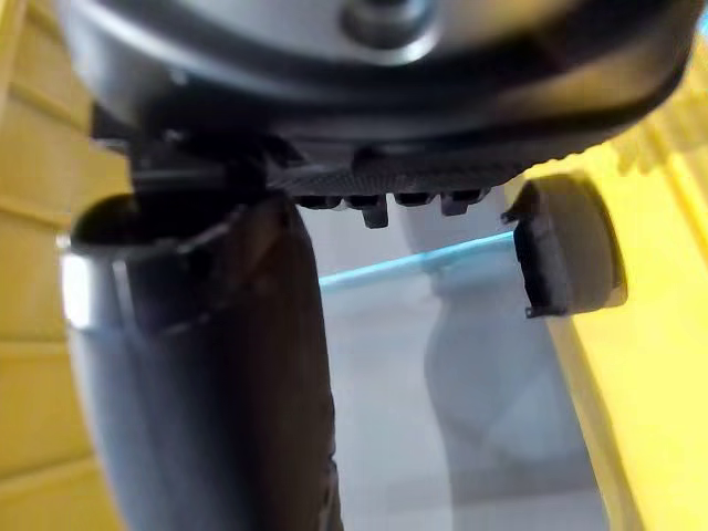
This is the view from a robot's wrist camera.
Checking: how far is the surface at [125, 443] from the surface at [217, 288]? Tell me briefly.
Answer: Best guess: 2.2cm.
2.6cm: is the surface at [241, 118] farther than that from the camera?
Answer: Yes.
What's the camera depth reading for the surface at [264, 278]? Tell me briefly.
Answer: Roughly 4.8cm from the viewpoint.
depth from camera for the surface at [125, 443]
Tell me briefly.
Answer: 4.1cm or so.
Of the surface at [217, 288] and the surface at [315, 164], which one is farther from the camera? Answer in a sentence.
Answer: The surface at [315, 164], it's more distant.
